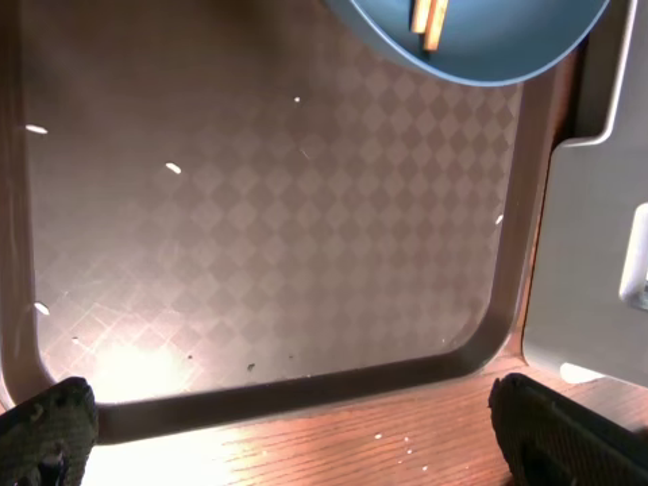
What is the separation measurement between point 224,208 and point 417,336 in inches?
6.01

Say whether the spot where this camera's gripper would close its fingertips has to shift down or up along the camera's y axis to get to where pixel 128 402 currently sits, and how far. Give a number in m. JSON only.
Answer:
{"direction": "down", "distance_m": 0.043}

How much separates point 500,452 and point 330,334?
20.8 cm

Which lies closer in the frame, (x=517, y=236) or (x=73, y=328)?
(x=73, y=328)

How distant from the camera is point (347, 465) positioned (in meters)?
0.284

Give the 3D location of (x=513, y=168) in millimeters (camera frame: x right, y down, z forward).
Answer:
(122, -49, 293)

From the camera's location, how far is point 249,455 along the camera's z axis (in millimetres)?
248

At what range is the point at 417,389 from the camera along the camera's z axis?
0.279m

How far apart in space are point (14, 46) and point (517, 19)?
9.51 inches

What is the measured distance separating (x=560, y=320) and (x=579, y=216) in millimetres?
73

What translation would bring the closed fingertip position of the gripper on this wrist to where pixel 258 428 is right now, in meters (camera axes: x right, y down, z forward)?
(-0.029, 0.072, 0.152)

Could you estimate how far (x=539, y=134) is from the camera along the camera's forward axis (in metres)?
0.293

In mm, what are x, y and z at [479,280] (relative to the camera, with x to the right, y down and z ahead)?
(103, 25, 301)

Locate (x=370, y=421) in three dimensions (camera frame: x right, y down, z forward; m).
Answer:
(0.029, 0.115, 0.285)

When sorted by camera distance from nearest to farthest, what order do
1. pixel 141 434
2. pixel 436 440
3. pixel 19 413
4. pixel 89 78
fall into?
1. pixel 19 413
2. pixel 89 78
3. pixel 141 434
4. pixel 436 440

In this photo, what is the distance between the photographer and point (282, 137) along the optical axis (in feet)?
0.703

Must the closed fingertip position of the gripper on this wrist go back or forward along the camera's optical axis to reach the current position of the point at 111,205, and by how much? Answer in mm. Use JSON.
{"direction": "forward", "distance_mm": 88}

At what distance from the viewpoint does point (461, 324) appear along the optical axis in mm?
301

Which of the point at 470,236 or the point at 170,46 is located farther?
the point at 470,236

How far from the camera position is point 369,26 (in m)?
0.174

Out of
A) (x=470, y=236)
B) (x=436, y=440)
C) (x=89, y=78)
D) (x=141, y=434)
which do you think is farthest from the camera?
(x=436, y=440)

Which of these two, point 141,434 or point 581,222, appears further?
point 581,222

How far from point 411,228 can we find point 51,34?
201 mm

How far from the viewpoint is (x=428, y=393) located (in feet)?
1.003

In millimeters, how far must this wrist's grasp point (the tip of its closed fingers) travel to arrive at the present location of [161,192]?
130

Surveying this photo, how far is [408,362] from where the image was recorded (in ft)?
0.935

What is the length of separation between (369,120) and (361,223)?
2.17 inches
